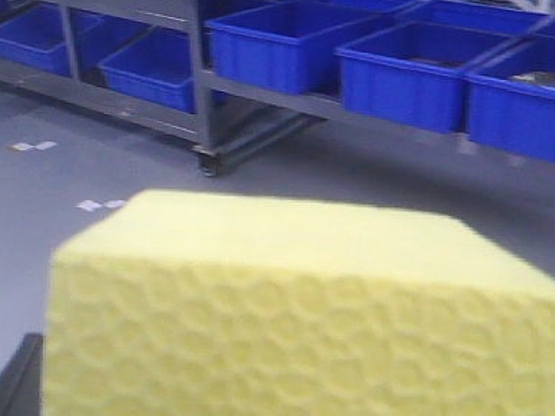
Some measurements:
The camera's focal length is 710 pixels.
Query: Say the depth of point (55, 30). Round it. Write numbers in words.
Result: Two hundred ninety-eight centimetres
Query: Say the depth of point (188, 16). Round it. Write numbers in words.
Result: Two hundred nine centimetres
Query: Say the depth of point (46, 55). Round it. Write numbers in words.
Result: Two hundred sixty-three centimetres
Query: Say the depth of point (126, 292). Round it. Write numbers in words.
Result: Eight centimetres
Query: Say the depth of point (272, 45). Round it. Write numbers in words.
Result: One hundred ninety-one centimetres
